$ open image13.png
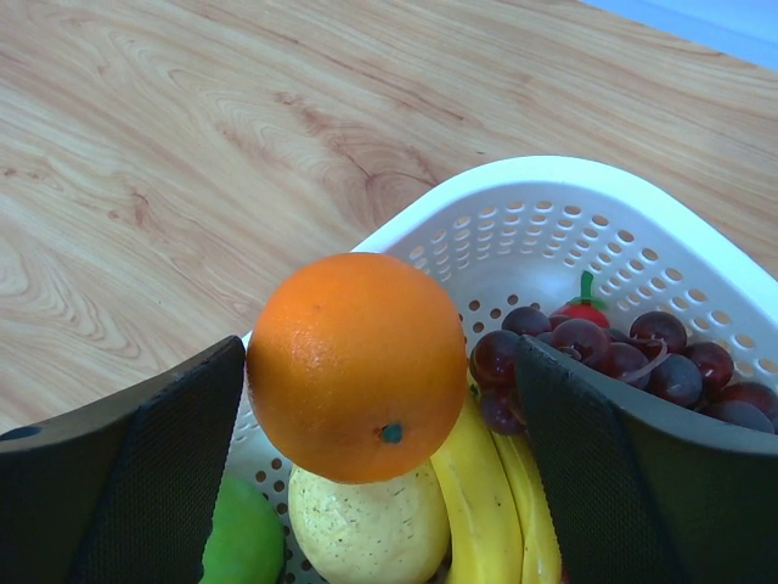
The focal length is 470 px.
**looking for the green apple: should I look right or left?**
Left.

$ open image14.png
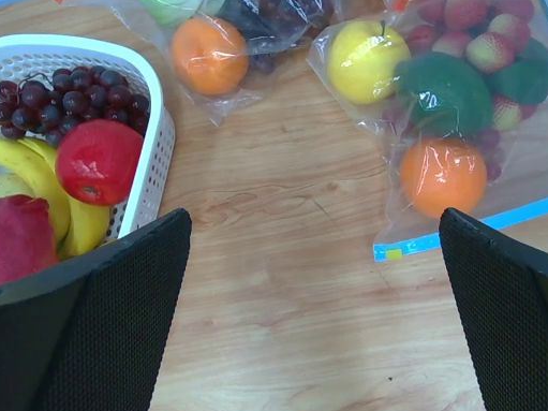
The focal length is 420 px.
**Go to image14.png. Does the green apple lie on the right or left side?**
Right.

